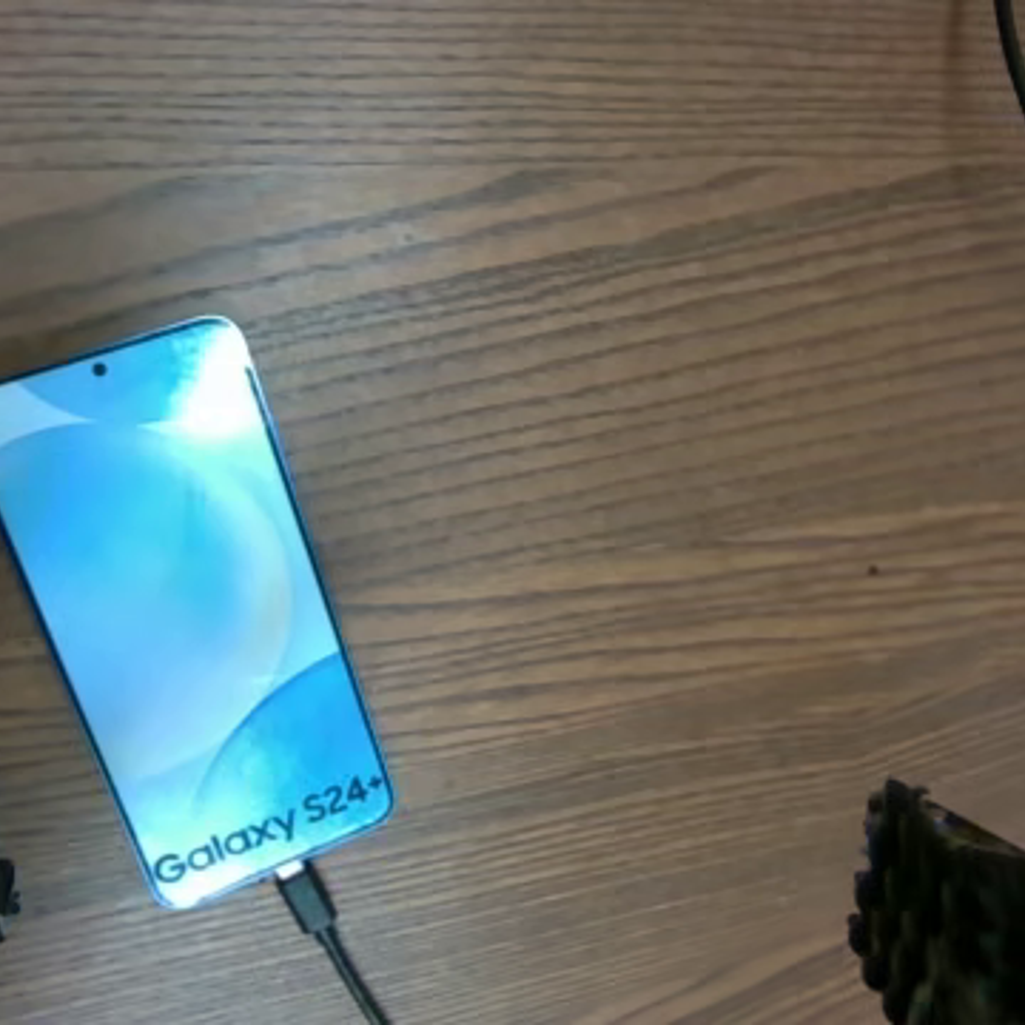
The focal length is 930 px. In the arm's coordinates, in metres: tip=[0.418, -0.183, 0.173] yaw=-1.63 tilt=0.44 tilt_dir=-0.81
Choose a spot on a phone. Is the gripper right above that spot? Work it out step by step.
Phone: at (126, 445)
Going straight down, the gripper lands at: (240, 554)
Offset right in the image ~ -0.029 m
Offset up in the image ~ 0.030 m
Image right, in the arm's axes = (cos(yaw), sin(yaw)) = (cos(-1.63), sin(-1.63)) = (-0.059, -0.998)
Image up, in the arm's axes = (-sin(yaw), cos(yaw)) = (0.998, -0.059)
Move = offset right * image right + offset up * image up = -0.029 * (-0.059, -0.998) + 0.030 * (0.998, -0.059) = (0.032, 0.027) m
New position = tip + move = (0.418, -0.183) + (0.032, 0.027) = (0.450, -0.156) m
Distance to move = sqrt(0.032**2 + 0.027**2) = 0.042 m
Lined up (within 0.02 m)? 0.042 >= 0.02, so no
